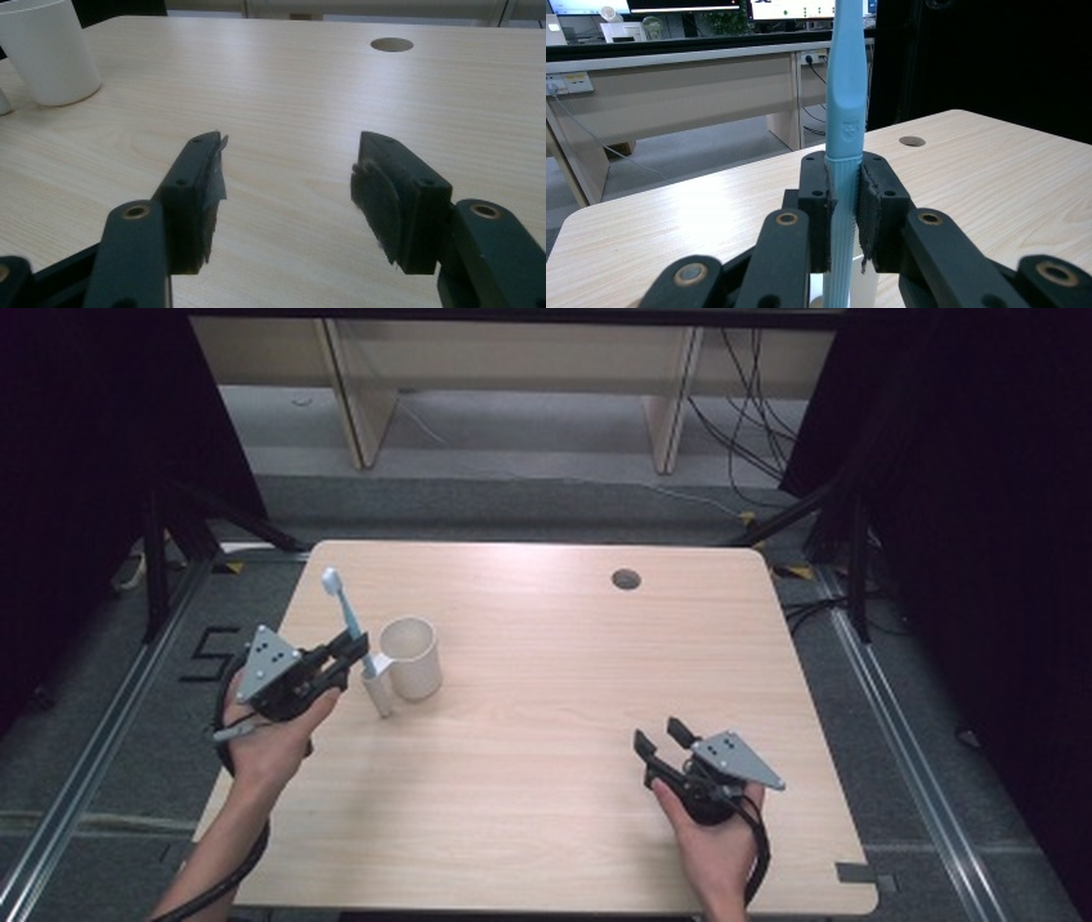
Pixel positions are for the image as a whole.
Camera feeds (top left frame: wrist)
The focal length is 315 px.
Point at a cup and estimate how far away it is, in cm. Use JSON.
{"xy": [45, 48], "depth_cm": 29.4}
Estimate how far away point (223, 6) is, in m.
1.80
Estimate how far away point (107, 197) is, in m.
0.21
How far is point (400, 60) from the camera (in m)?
0.34
